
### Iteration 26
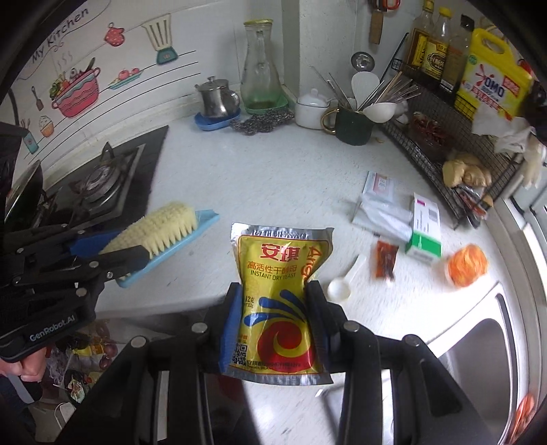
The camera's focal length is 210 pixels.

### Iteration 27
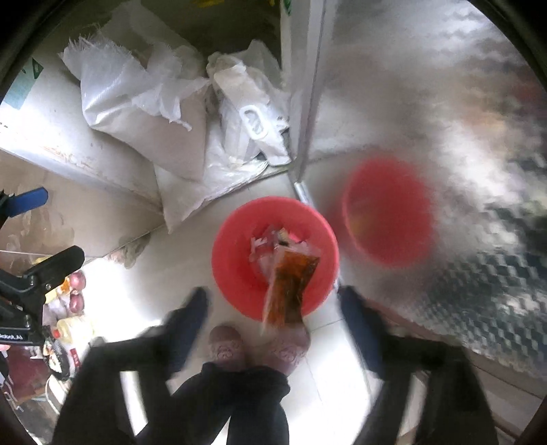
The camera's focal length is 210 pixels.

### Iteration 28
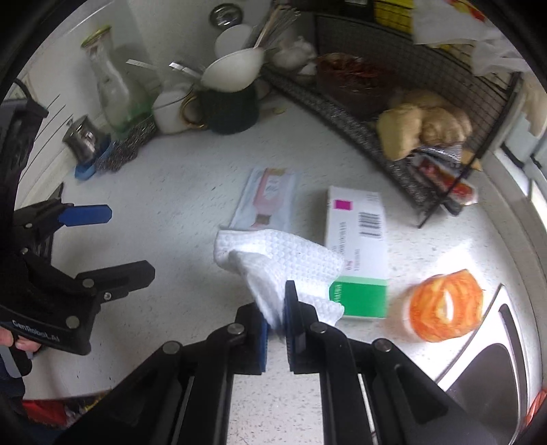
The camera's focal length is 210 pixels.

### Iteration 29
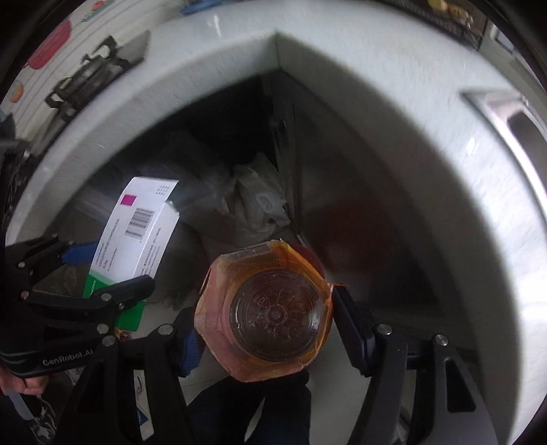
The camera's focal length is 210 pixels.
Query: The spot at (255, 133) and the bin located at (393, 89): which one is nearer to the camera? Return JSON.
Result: {"answer": "bin located at (393, 89)"}
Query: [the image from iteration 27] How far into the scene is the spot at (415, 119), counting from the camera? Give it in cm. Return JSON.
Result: {"answer_cm": 8.8}
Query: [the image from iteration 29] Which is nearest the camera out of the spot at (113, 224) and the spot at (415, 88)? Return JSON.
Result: {"answer": "spot at (415, 88)"}
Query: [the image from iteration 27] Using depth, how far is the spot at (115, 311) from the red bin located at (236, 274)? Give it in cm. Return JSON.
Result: {"answer_cm": 60.8}
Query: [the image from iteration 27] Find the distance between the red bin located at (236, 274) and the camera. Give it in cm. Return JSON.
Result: {"answer_cm": 44.8}
